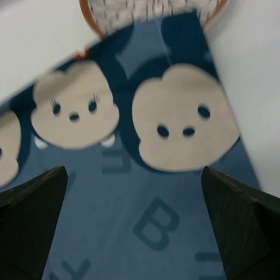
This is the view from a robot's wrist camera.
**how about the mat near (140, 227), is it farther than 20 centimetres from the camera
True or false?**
True

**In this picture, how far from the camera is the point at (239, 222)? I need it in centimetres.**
9.6 centimetres

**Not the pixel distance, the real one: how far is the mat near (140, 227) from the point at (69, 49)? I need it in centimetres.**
27.5 centimetres

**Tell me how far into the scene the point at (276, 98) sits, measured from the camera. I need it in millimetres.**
279 millimetres

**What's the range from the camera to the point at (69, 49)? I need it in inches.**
13.4 inches

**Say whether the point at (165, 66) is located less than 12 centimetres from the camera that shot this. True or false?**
False

